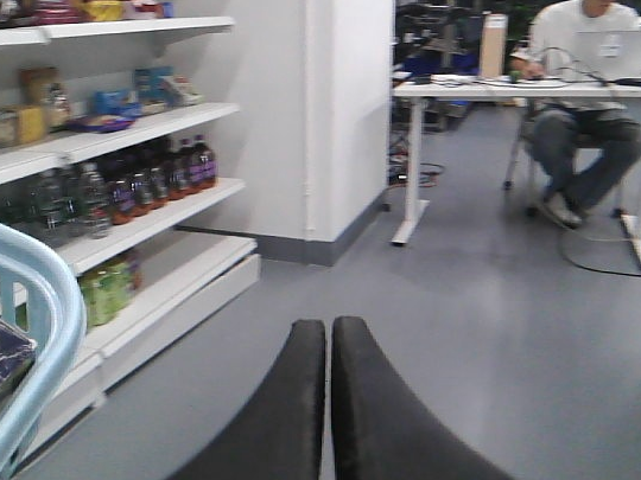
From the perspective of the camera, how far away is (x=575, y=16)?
9.117ft

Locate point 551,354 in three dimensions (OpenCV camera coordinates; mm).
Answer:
(727, 362, 1879)

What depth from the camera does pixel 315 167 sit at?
2442mm

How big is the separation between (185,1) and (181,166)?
739 millimetres

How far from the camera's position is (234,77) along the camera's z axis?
239.6 centimetres

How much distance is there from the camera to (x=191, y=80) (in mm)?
2454

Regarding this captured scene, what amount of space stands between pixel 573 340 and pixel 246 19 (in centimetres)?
167.5

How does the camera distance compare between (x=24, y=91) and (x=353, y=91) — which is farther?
(x=353, y=91)

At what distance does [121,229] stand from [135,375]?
1.473 ft

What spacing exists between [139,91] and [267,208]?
2.447 ft

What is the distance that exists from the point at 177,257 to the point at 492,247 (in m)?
1.43

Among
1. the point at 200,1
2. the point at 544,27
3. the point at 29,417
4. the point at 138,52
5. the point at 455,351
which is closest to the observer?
the point at 29,417

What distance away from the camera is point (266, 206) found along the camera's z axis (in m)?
2.59

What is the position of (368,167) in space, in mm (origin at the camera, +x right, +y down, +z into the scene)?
(237, -361, 2905)

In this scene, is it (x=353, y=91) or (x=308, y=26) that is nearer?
(x=308, y=26)

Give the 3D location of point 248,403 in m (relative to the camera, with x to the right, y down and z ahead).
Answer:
(-0.010, 0.023, 0.084)

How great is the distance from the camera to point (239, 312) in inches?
86.23

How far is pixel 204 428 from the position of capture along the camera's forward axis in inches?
62.26

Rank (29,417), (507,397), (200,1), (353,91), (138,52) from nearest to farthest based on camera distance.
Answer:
1. (29,417)
2. (507,397)
3. (138,52)
4. (200,1)
5. (353,91)

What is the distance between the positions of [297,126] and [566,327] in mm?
1262

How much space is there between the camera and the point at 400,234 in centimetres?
284.5

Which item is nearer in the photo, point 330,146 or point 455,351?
point 455,351

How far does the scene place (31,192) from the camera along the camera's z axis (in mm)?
1681
